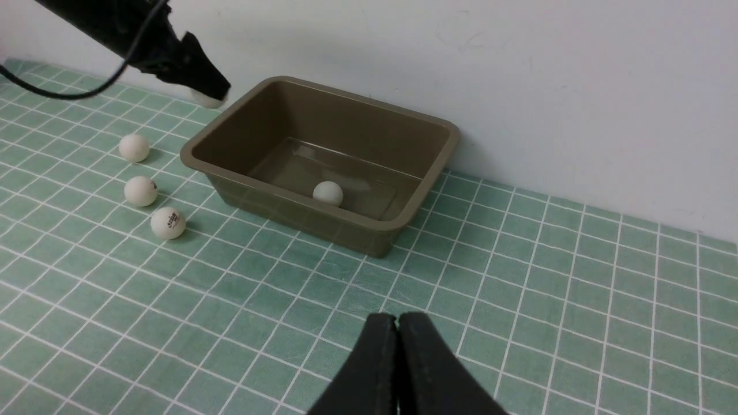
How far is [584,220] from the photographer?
703 mm

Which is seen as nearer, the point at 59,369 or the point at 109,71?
the point at 59,369

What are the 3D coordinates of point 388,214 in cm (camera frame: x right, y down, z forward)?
(1.2, -0.3, 70.8)

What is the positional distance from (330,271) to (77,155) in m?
0.449

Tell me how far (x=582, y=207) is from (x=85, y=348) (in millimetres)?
631

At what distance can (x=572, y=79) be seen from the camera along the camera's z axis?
615mm

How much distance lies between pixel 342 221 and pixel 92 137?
48.6cm

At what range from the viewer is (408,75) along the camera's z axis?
2.289ft

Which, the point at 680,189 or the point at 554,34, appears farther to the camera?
the point at 680,189

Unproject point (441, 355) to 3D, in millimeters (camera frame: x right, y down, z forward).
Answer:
(11, 25, 94)

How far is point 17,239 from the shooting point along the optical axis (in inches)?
26.21

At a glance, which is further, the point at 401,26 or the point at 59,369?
the point at 401,26

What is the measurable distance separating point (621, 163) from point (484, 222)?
0.185m

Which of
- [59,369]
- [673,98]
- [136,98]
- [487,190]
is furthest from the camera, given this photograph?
[136,98]

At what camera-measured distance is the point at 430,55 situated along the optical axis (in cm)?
66.4

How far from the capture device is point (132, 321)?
22.97 inches

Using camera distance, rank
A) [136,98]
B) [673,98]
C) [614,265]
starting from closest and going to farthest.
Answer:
[673,98] → [614,265] → [136,98]

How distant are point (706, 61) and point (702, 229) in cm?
23.8

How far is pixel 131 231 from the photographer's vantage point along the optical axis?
67.7cm

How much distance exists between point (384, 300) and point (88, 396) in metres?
0.317

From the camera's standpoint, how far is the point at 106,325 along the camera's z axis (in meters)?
0.579

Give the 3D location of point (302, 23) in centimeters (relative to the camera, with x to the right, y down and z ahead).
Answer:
(-10.5, -26.1, 70.7)

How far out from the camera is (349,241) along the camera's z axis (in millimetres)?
643
